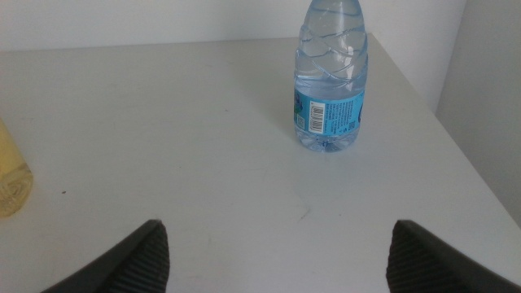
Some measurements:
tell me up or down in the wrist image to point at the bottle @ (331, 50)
up

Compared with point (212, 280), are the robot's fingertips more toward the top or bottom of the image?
top

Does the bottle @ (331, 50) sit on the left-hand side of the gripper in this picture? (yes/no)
no

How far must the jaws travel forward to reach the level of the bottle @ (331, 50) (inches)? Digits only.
8.5

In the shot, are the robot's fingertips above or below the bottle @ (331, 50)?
below

